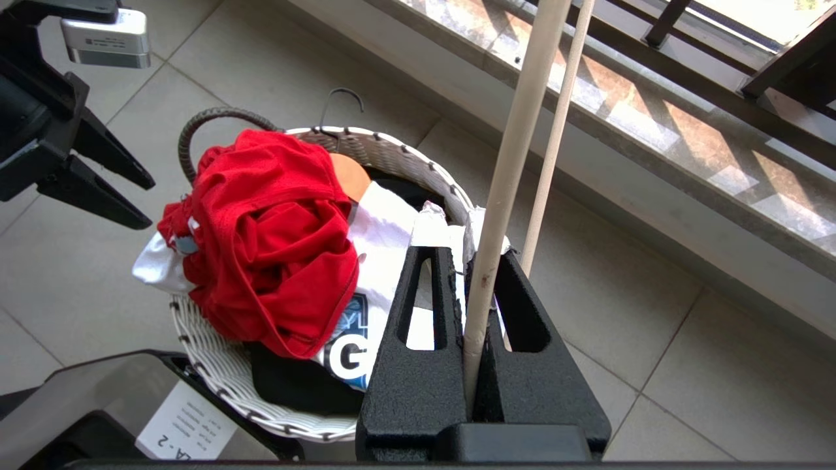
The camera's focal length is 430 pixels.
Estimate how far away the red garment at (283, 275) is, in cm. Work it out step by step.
Real size ≈ 22.5 cm
Edges: (222, 147), (319, 349)
Size in pixels = sqrt((319 - 222)^2 + (349 - 147)^2) = 224 px
Depth = focal length * real size / size in pixels = 430 * 22.5 / 224 = 43.2 cm
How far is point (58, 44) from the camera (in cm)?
98.6
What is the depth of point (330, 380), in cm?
46.2
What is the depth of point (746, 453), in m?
0.705
